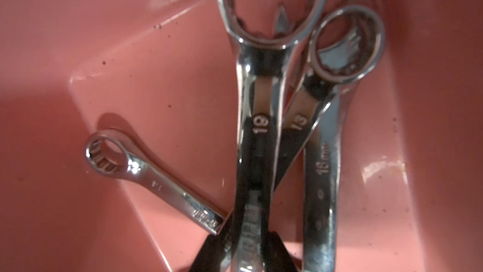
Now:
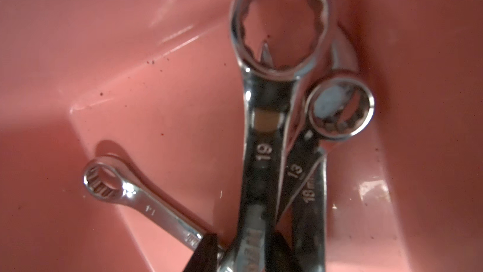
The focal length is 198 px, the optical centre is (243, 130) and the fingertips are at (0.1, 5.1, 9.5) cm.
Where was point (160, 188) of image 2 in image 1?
[166, 163]
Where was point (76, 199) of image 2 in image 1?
[78, 175]
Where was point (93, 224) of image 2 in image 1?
[97, 200]
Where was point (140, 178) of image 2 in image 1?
[145, 152]
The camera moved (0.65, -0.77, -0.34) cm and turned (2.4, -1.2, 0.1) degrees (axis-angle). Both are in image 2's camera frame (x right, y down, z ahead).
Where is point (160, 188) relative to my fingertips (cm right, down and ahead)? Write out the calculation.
In image 1: (166, 163)
Lens distortion: small, but non-square pixels can throw off triangulation
Depth by eye ≈ 9.8 cm
Right of the camera ≈ -4.1 cm
Down from the camera ≈ 2.7 cm
Offset = (right, down, depth) − fingertips = (-4.1, 2.7, 9.8) − (0.1, 5.1, 9.5) = (-4.2, -2.4, 0.3) cm
Between the fingers? no
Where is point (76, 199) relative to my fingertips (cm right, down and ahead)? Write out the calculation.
In image 1: (78, 175)
Lens distortion: small, but non-square pixels can throw off triangulation
Depth by eye ≈ 9.0 cm
Right of the camera ≈ -7.6 cm
Down from the camera ≈ 2.9 cm
Offset = (right, down, depth) − fingertips = (-7.6, 2.9, 9.0) − (0.1, 5.1, 9.5) = (-7.7, -2.2, -0.5) cm
Between the fingers? no
